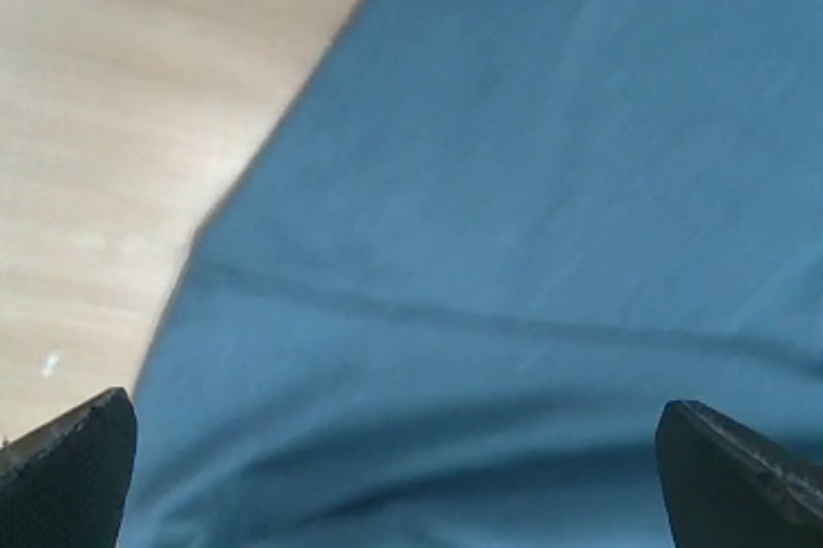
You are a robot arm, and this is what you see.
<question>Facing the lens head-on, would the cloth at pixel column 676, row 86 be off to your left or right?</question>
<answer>left</answer>
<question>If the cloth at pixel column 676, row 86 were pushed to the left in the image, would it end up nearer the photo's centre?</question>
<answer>yes</answer>
